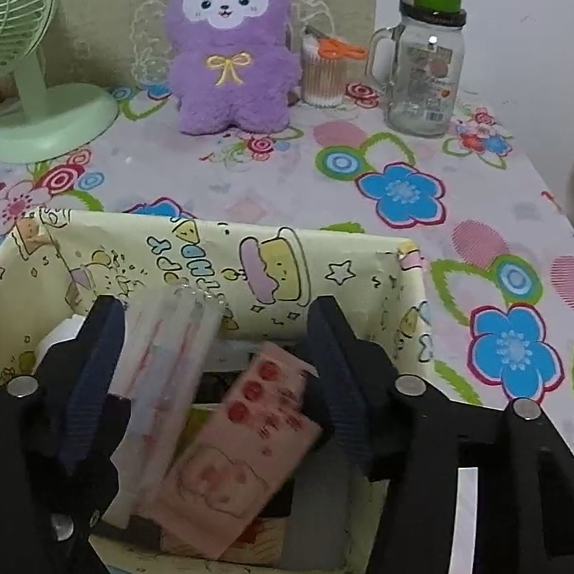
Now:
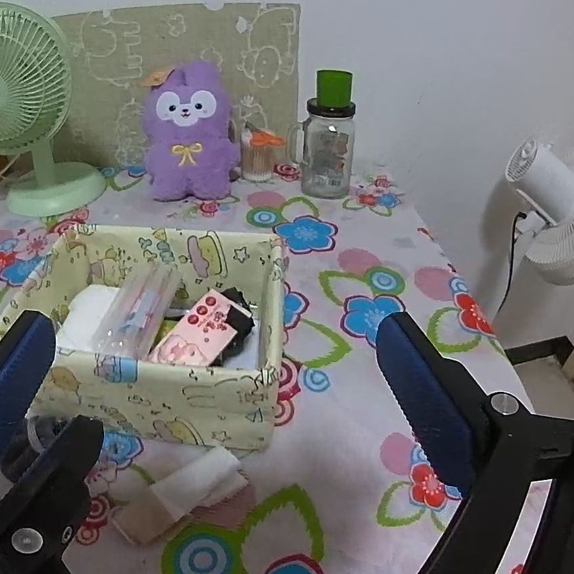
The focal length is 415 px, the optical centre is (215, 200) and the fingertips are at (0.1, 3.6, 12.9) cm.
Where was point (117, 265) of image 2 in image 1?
[114, 276]
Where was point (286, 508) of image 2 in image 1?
out of view
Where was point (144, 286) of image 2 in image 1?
[152, 338]
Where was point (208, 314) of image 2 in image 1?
[265, 398]
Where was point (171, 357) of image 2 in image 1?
[202, 487]
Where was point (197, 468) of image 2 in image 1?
out of view
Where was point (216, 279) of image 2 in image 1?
[290, 307]
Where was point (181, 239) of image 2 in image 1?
[227, 242]
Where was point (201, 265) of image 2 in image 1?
[263, 285]
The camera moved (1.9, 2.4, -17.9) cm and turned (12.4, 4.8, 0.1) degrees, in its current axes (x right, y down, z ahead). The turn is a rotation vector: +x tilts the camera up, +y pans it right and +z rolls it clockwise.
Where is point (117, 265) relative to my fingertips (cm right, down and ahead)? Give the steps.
Match in image 1: (114, 276)
Lens distortion: small
With the camera's turn undone = (114, 276) rotated by (-12.4, -4.8, -0.1) degrees = (68, 378)
Parallax in y = 378 - 265 = 113 px
Pixels from centre = 378 - 200 = 178 px
Depth = (focal length * move down - pixels from centre * move ahead) / parallax = (415 * 2.4 - 178 * (-17.9)) / 113 = (996 - (-3186.2)) / 113 = 4182.2 / 113 = 37.0 cm
Right of the camera: about -8.9 cm
Down from the camera: about 6.0 cm
Offset = (right, down, depth) - fingertips = (-8.9, 6.0, 37.0) - (0.1, 3.6, 12.9) = (-9.0, 2.4, 24.1) cm
Between the fingers? no
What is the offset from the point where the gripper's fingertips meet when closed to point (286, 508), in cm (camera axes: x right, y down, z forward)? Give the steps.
Match in image 1: out of view, so can't triangulate
Depth: about 21.8 cm
Right of the camera: about 4.8 cm
Down from the camera: about 20.6 cm
Offset = (right, down, depth) - fingertips = (4.8, 20.6, 21.8) - (0.1, 3.6, 12.9) = (4.7, 17.0, 8.9) cm
Between the fingers? no
